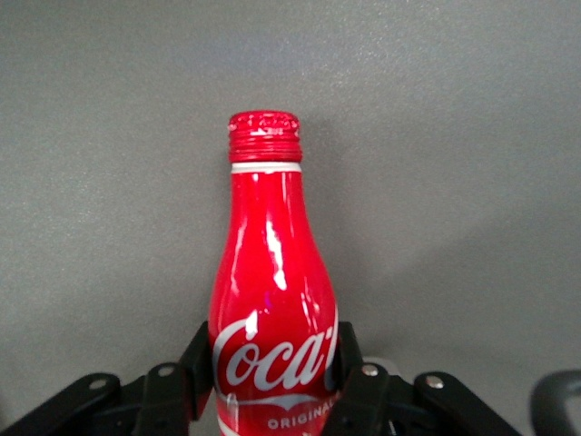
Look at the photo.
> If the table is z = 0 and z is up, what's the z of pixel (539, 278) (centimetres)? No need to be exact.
0
